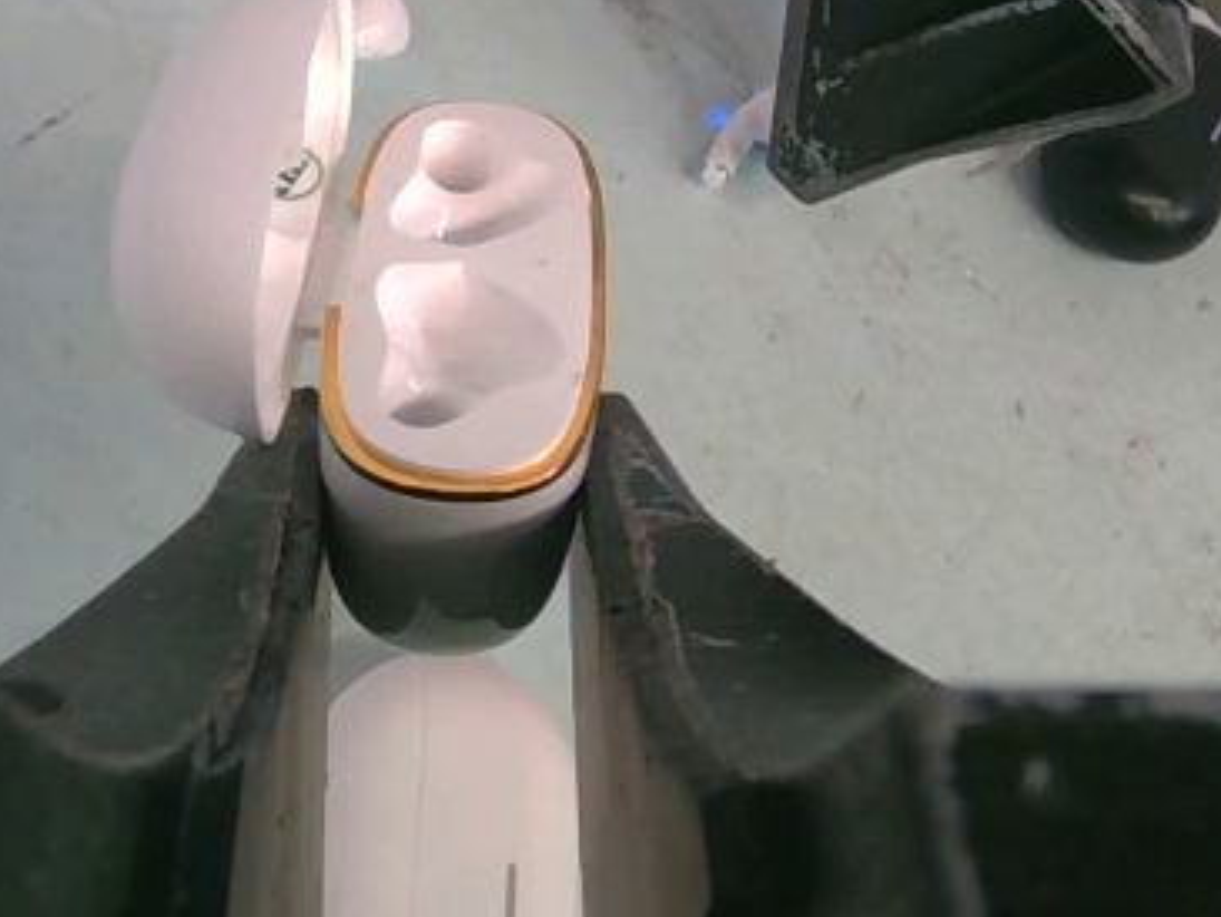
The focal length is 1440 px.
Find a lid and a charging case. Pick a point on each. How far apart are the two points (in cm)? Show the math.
Lid: at (242, 128), depth ≈ 11.1 cm
Charging case: at (419, 266), depth ≈ 12.1 cm
Gap in the image plane ≈ 1.7 cm
Depth gap = 12.1 - 11.1 = 1.0 cm
Straight-line distance = √(gap in the image plane² + depth gap²) = √(1.7² + 1.0²) = 2.0 cm
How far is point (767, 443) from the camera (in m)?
0.260
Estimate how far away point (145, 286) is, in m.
0.107
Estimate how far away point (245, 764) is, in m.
0.072
